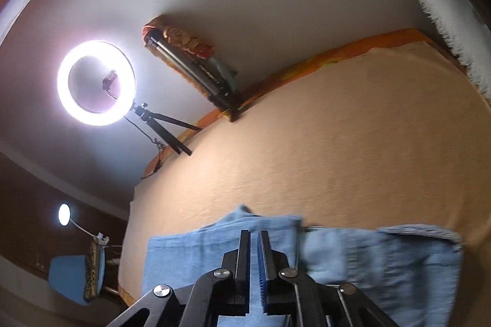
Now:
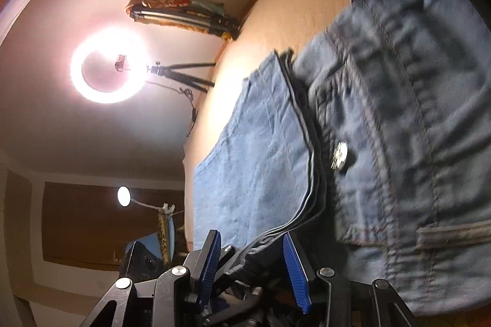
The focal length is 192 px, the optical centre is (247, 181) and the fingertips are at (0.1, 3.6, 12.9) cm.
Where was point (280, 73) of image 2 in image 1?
[292, 248]
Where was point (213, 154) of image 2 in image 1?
[178, 243]
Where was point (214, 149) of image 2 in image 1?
[180, 238]
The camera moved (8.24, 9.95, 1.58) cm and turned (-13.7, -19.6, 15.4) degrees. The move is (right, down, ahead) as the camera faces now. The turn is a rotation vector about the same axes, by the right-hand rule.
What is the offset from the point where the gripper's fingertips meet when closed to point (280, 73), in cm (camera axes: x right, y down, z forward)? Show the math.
Match in image 1: (292, 248)
Lens distortion: too large to triangulate
Depth ≈ 15.0 cm
Right of the camera ≈ 2.9 cm
Down from the camera ≈ -9.7 cm
From the fingertips = (right, down, depth) - fingertips = (2.9, -9.7, 15.0) - (0.1, 3.6, 12.9) = (2.8, -13.3, 2.1) cm
Would closing now pinch that exact spot? no
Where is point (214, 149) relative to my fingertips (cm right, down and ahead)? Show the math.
Match in image 1: (180, 238)
Lens distortion: too large to triangulate
Depth ≈ 36.7 cm
Right of the camera ≈ -6.6 cm
Down from the camera ≈ -6.3 cm
From the fingertips = (right, down, depth) - fingertips = (-6.6, -6.3, 36.7) - (0.1, 3.6, 12.9) = (-6.7, -9.9, 23.8) cm
Would closing now pinch that exact spot? no
